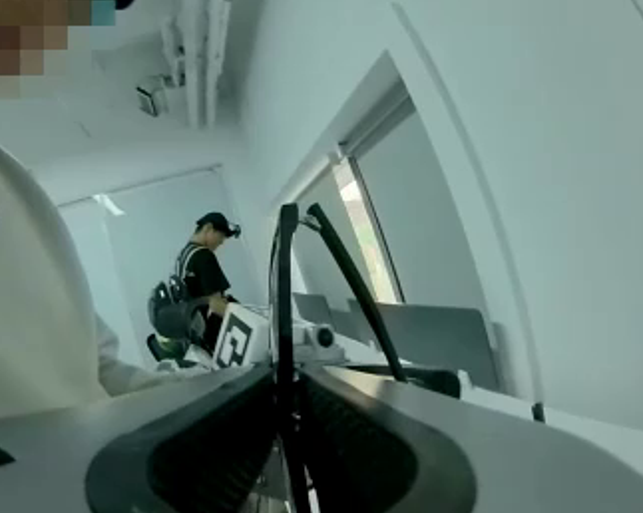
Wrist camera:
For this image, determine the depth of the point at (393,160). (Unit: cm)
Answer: ~121.7 centimeters
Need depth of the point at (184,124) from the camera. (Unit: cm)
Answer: ~246.8 centimeters
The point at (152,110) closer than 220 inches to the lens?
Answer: Yep
